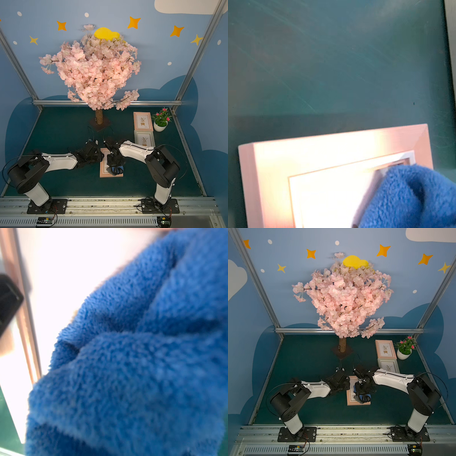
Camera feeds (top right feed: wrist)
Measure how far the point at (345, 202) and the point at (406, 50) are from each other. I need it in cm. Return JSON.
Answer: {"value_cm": 14.7}
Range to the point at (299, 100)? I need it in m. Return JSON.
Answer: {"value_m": 0.117}
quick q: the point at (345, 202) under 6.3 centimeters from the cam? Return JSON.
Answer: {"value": false}
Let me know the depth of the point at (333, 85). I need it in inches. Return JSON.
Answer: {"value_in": 5.5}
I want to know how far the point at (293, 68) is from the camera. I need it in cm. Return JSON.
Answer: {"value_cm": 11.7}
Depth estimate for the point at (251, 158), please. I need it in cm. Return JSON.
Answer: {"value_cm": 7.5}
